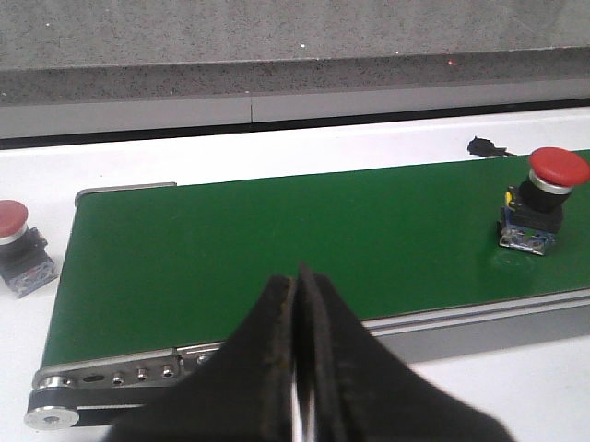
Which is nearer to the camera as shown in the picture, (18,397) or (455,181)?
(18,397)

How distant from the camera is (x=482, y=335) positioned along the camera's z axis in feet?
1.103

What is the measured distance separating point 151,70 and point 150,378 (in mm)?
328

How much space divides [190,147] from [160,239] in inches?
8.52

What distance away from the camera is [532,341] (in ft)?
1.180

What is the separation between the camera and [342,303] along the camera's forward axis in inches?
4.00

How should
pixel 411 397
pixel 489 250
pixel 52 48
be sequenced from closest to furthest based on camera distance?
pixel 411 397, pixel 489 250, pixel 52 48

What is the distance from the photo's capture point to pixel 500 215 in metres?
0.369

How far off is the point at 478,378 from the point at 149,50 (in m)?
0.450

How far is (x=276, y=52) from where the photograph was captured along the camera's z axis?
0.511m

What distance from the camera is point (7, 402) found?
313 mm

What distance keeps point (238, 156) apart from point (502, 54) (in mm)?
338

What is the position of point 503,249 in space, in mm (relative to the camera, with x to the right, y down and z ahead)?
(157, 37, 344)

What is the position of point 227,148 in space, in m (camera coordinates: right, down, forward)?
(-0.081, -0.061, 0.534)

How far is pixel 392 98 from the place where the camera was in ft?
1.877

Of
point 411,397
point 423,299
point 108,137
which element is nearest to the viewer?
point 411,397

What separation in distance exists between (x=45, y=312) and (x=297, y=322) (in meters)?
0.327

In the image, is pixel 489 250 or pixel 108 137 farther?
pixel 108 137

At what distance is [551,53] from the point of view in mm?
557

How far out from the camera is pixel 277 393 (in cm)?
6.6

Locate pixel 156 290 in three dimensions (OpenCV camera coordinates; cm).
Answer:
(-9.4, 6.0, 30.5)

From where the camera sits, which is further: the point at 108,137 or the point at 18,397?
the point at 108,137

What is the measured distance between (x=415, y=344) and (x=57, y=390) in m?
0.230
